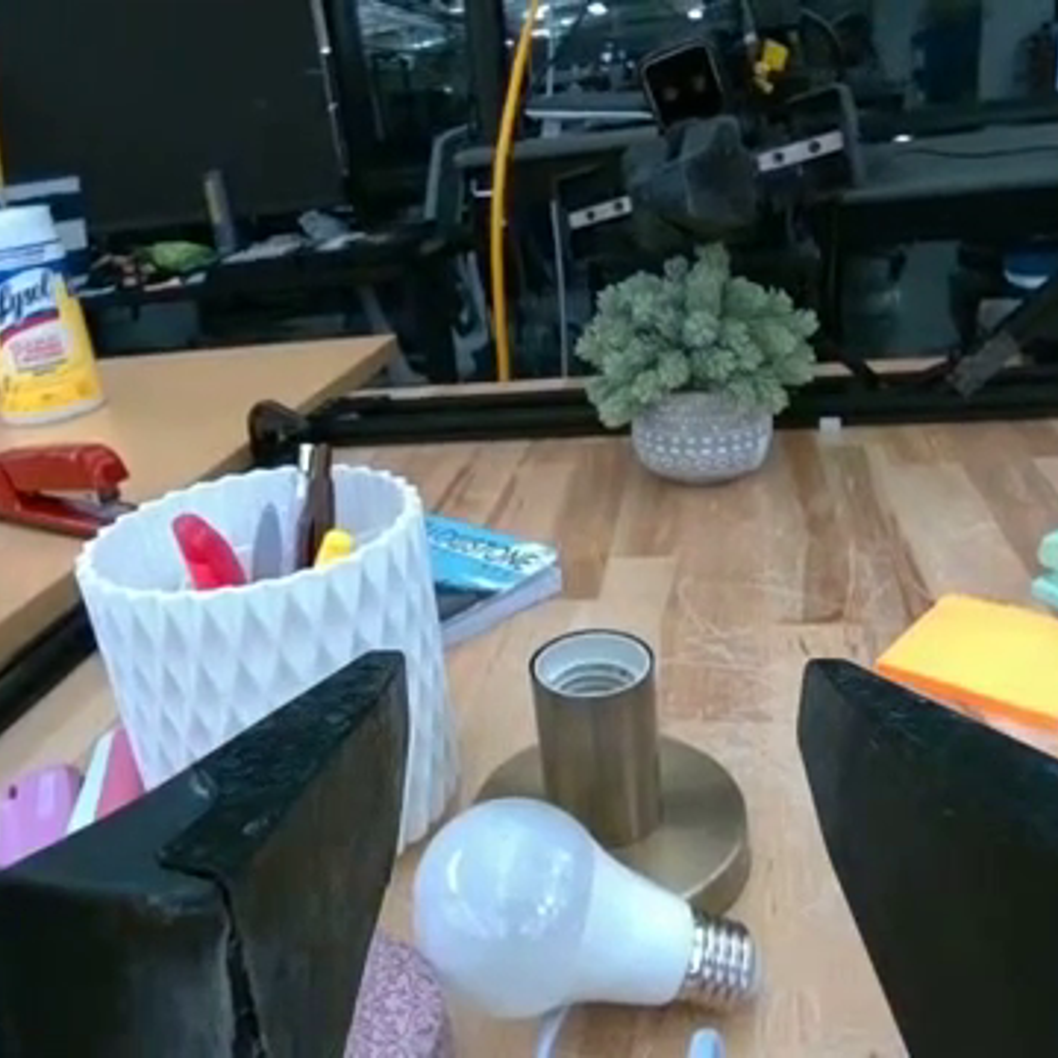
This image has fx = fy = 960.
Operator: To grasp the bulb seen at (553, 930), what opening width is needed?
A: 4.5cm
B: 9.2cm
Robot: A
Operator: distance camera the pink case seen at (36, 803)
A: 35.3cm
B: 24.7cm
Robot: A
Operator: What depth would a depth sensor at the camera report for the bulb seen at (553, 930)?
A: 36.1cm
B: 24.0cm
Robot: B
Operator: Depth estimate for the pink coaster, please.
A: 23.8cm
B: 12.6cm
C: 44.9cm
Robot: A
